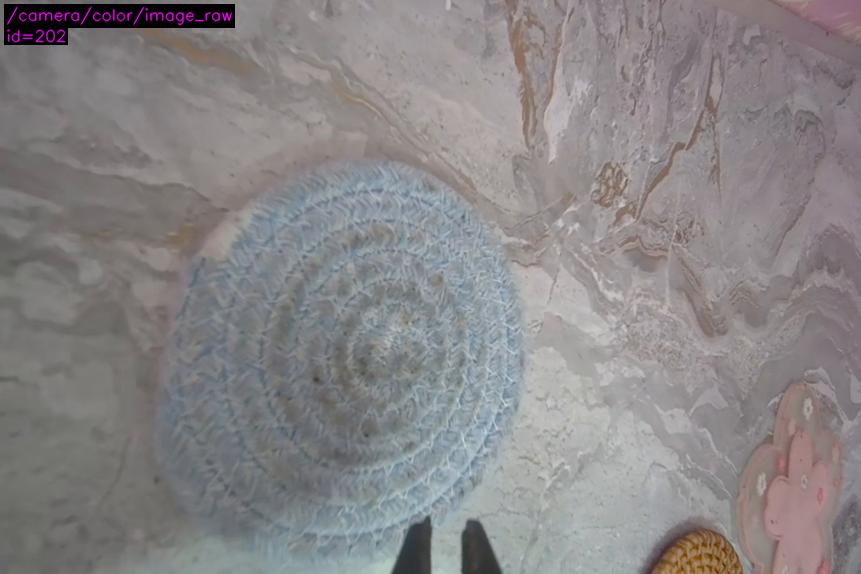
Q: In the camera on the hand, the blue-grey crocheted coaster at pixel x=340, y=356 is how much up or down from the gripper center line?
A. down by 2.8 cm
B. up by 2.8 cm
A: B
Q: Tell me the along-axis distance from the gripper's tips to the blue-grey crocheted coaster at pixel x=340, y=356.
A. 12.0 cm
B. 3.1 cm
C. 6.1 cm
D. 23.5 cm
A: B
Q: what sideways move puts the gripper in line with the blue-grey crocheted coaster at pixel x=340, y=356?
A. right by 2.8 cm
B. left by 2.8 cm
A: B
